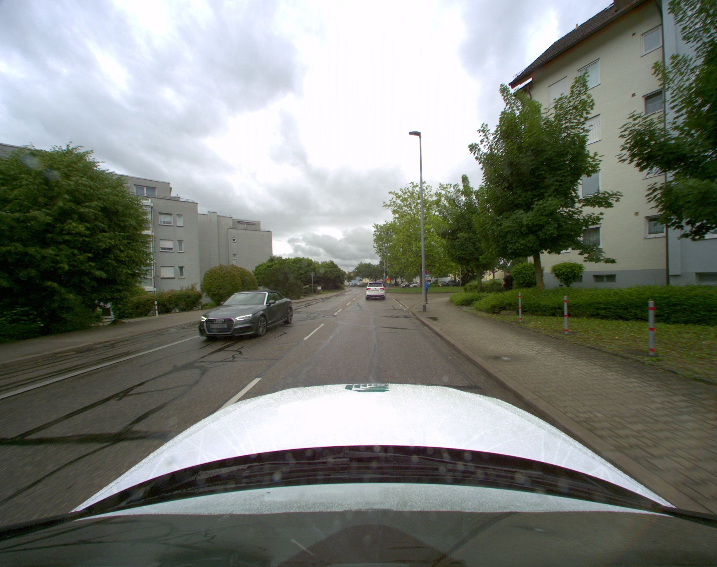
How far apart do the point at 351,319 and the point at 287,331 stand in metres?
3.17

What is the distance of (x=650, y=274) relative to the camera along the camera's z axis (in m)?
12.5

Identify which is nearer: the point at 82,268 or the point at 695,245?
the point at 82,268

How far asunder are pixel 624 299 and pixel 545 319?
1.99m

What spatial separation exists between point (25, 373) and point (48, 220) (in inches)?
266

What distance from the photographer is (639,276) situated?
12774 mm

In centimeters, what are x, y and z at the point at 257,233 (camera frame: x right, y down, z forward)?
(-1832, -820, 4613)

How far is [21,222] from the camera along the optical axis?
30.4 ft

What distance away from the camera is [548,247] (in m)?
10.0

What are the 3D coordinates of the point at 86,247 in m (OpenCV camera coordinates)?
(-10.71, -1.31, 10.37)

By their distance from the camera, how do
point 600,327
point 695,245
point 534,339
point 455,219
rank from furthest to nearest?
point 455,219 > point 695,245 > point 600,327 > point 534,339

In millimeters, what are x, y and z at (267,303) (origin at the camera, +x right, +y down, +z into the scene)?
(-3247, 736, 9117)

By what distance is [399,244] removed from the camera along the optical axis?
131 feet

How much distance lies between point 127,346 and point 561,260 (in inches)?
784

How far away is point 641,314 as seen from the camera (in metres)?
7.50

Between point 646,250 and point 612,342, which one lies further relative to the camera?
point 646,250

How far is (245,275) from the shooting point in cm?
2299

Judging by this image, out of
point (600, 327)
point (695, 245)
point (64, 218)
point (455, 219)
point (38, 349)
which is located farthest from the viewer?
point (455, 219)

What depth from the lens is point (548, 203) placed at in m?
8.92

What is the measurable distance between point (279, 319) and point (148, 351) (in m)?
3.72

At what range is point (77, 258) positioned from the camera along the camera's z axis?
9.97 metres

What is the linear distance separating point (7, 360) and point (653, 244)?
2303 cm
